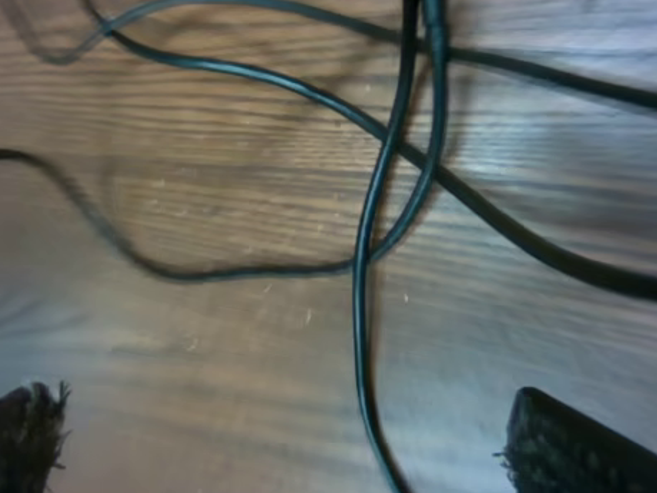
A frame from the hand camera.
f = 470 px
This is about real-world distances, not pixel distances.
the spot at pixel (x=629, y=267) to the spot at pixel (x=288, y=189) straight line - 11.7 centimetres
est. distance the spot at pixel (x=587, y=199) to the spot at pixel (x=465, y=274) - 4.3 centimetres
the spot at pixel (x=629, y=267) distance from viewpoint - 14.2 centimetres
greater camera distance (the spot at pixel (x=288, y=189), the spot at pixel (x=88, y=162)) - The spot at pixel (x=88, y=162)
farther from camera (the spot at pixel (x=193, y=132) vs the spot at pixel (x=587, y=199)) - The spot at pixel (x=193, y=132)
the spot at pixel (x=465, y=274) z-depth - 16.2 centimetres
